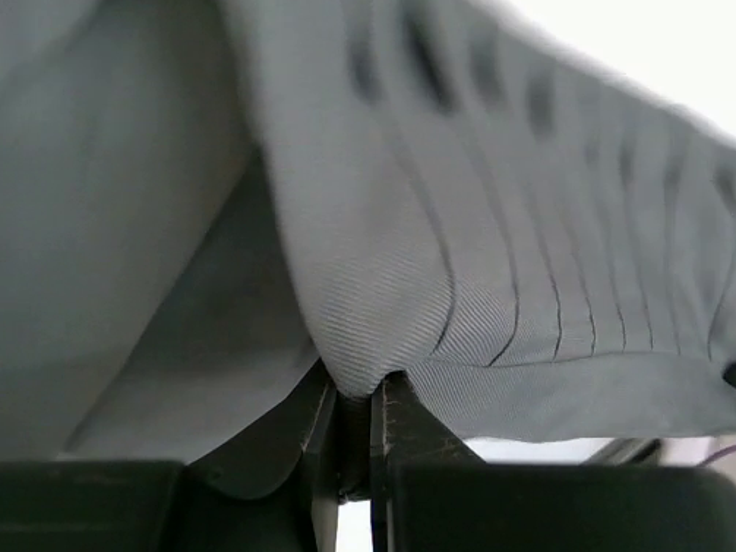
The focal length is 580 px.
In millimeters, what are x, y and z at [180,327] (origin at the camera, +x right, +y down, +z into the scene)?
(-56, 16, 173)

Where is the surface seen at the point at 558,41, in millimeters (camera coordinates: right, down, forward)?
(94, -115, 284)

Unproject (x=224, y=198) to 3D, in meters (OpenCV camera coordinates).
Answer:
(-0.042, -0.023, 0.171)

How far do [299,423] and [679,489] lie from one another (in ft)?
0.232

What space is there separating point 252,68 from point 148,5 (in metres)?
0.029

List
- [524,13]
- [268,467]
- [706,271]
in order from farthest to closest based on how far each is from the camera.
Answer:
[706,271], [524,13], [268,467]

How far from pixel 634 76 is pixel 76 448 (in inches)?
13.30

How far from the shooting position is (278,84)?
15.7cm

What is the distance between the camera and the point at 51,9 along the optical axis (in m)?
0.136

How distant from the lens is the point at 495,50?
0.807 ft

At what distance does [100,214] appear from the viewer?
0.504 feet

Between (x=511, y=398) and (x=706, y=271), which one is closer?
(x=511, y=398)

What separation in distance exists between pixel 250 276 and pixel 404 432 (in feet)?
0.328

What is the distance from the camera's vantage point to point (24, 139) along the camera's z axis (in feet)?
0.459

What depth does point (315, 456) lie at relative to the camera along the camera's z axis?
0.081 metres

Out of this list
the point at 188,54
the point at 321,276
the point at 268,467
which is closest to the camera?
the point at 268,467

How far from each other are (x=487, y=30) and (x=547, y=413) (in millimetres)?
160

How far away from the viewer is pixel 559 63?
28.3 cm

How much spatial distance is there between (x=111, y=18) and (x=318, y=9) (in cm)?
6.0

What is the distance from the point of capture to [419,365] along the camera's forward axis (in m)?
0.160

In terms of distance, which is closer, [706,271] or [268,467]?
[268,467]

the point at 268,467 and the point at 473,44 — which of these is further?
the point at 473,44

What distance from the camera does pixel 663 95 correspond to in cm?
36.7
